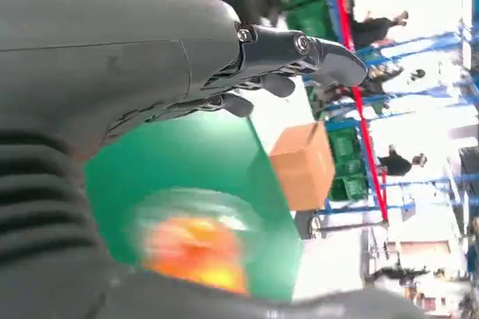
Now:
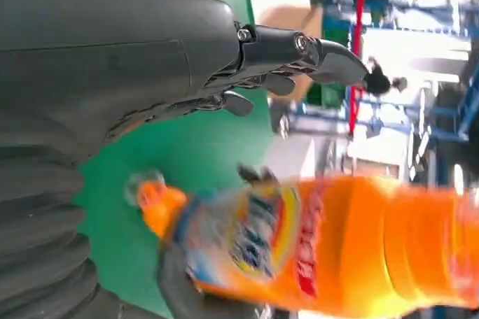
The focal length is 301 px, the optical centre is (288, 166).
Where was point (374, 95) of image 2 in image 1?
[397, 176]
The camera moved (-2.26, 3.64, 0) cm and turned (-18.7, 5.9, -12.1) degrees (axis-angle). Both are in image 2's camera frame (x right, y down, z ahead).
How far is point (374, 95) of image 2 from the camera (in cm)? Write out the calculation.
In image 1: (397, 176)
Lens distortion: small
Without the rotation = (397, 176) rotated by (18.7, -5.9, 12.1) degrees = (372, 97)
Shift in x = 372 − 374 = -2 px, too small to triangulate
Depth by eye ≈ 309.1 cm
